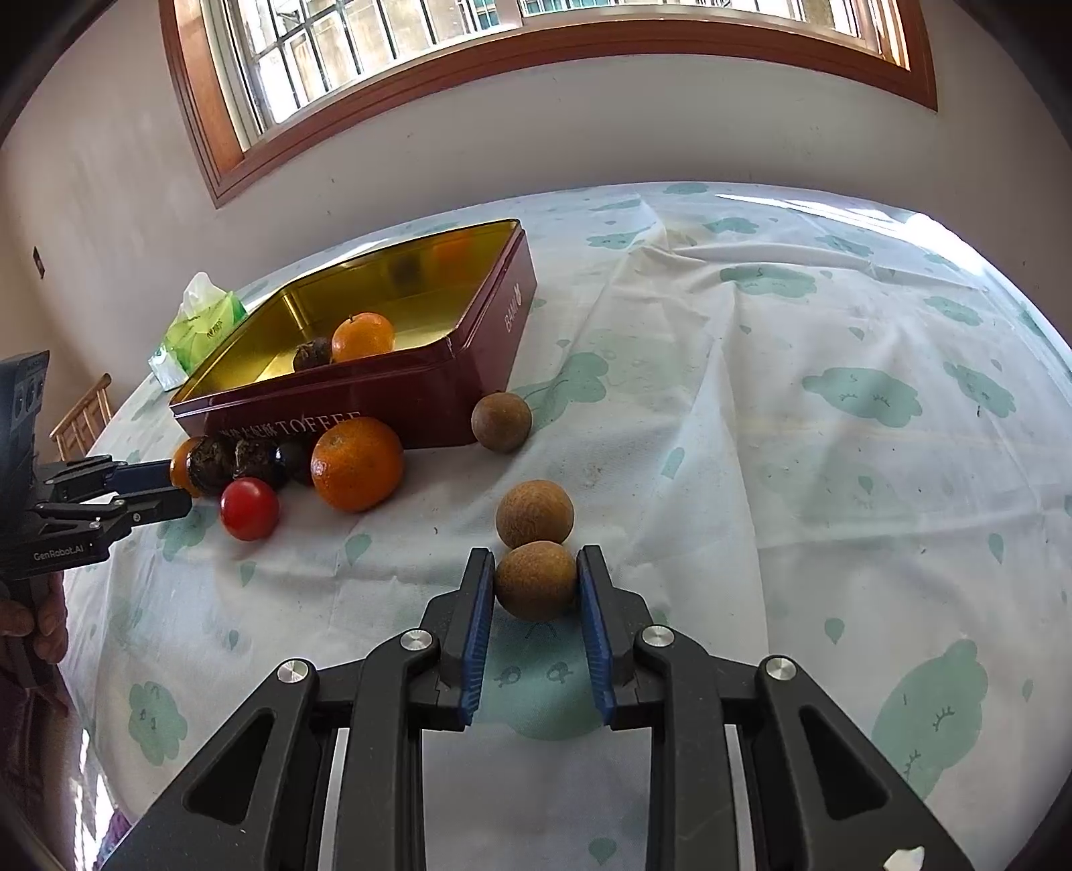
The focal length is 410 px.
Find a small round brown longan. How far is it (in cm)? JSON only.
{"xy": [534, 575], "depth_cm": 10.5}
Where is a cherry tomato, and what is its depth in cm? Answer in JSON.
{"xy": [247, 503], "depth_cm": 15.5}
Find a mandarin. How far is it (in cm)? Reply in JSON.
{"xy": [355, 463], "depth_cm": 14.9}
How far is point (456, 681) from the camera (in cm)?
7.1
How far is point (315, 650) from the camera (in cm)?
12.1
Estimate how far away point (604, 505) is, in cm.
14.2
